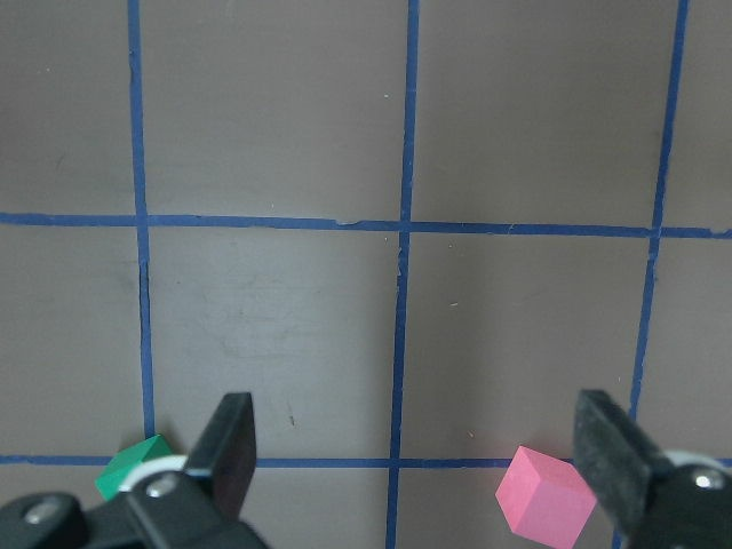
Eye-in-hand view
(1) If you measured straight from the spot at pixel (606, 435) to the spot at pixel (193, 394) with a ruler, what would you get?
Solution: 46.2 centimeters
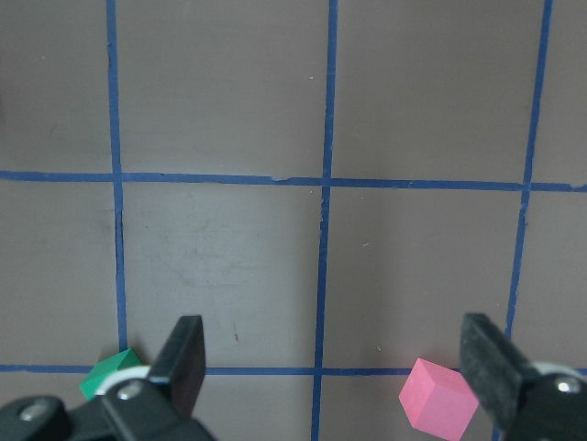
(2) If you measured straight from the spot at pixel (359, 335) to the spot at pixel (230, 119) with a ruler, what would you get?
Solution: 30.4 centimeters
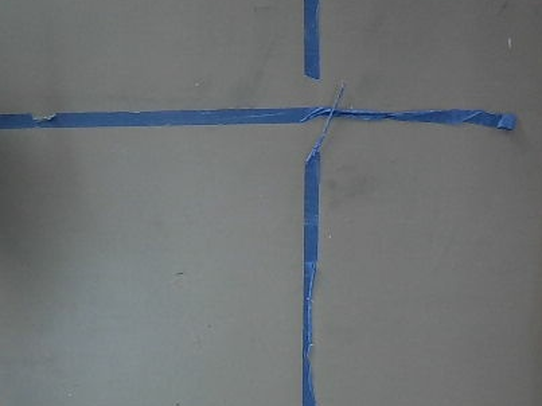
(3) If you measured straight from the spot at pixel (323, 358) to the spot at pixel (19, 101) with a ruler, what would you get?
Solution: 27.6 centimeters
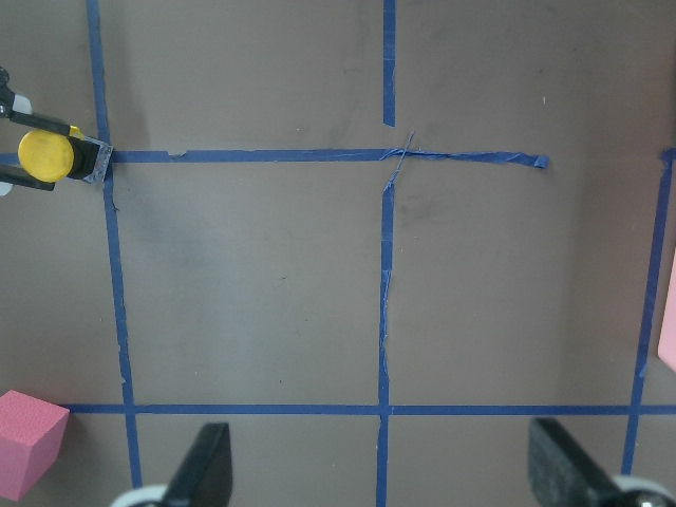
(4) If you measured straight from the spot at pixel (171, 152) to the spot at pixel (73, 198) with a ruler, what would you get?
Solution: 9.8 centimeters
